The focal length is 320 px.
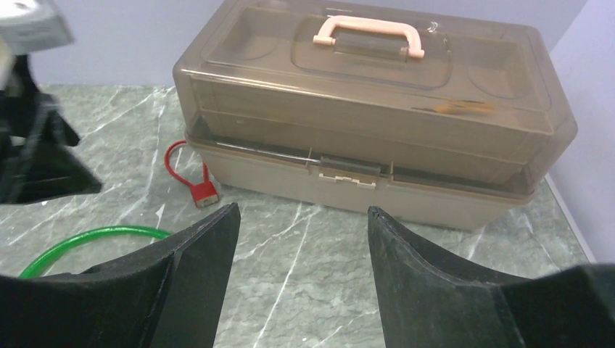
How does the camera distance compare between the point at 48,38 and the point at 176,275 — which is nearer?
the point at 176,275

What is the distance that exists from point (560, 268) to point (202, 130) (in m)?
0.509

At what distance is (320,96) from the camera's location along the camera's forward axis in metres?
0.322

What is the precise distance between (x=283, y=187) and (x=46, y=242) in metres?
0.336

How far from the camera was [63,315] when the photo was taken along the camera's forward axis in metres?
0.050

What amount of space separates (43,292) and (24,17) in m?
0.277

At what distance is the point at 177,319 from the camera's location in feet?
0.274

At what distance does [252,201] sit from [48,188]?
24.5 centimetres

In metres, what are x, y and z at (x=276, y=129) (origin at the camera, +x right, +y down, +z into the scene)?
(-0.043, -0.051, 0.371)

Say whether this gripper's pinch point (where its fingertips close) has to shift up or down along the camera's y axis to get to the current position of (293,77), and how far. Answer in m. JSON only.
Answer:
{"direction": "up", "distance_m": 0.118}

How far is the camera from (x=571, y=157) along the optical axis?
0.504 meters

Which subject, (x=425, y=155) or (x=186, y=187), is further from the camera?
(x=186, y=187)

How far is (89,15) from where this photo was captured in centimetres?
51.7

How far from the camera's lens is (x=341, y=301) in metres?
0.391

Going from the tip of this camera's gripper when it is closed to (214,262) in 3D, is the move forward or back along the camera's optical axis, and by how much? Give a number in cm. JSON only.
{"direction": "back", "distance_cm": 3.5}

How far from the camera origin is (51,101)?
247 mm

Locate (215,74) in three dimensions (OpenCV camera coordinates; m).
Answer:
(-0.103, -0.103, 0.330)

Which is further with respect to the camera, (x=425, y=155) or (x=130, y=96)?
(x=130, y=96)

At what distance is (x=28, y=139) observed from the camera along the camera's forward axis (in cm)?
24.6

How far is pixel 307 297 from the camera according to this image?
1.292 ft

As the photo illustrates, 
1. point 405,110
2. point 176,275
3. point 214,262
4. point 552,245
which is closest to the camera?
point 176,275

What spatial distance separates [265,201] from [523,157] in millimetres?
334

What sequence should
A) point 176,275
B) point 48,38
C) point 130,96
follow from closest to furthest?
point 176,275, point 48,38, point 130,96

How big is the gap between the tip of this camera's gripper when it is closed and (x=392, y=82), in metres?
0.224

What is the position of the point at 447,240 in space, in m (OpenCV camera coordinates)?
(0.190, 0.096, 0.442)

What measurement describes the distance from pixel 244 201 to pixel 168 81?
32.5 centimetres

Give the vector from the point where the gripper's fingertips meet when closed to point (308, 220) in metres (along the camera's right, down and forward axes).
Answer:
(-0.001, 0.050, 0.309)
